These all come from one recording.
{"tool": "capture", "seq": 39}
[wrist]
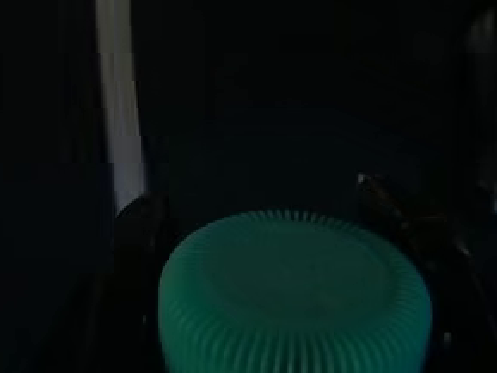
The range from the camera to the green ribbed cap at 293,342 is 65 millimetres.
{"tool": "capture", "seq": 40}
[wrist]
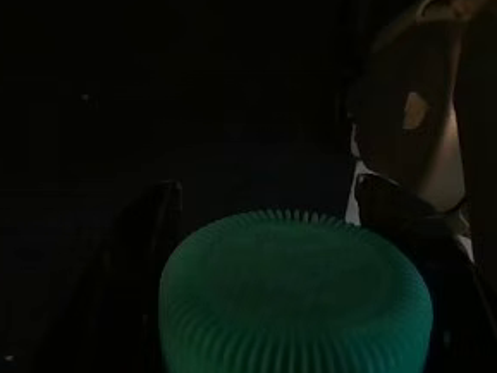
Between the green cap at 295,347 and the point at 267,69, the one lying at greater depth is the point at 267,69.
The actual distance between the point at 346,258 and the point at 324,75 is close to 567 millimetres.
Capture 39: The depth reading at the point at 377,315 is 68 millimetres.
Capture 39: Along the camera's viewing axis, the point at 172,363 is 68 millimetres out.
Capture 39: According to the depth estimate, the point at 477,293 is 78 millimetres from the camera.
